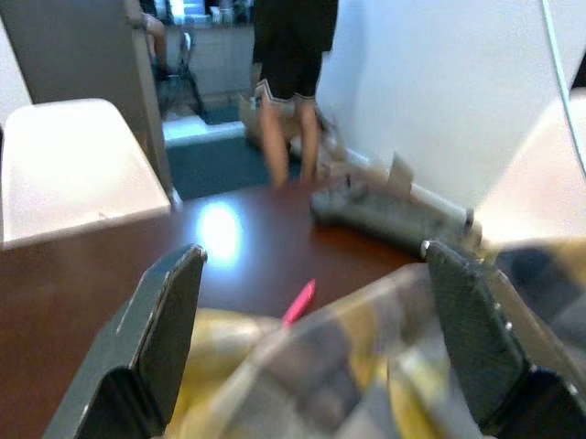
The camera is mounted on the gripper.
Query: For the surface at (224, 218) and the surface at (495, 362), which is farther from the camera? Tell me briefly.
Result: The more distant is the surface at (224, 218).
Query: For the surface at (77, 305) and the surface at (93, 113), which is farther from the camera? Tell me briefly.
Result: The more distant is the surface at (93, 113).
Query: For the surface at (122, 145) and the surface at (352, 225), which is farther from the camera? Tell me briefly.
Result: The more distant is the surface at (122, 145).
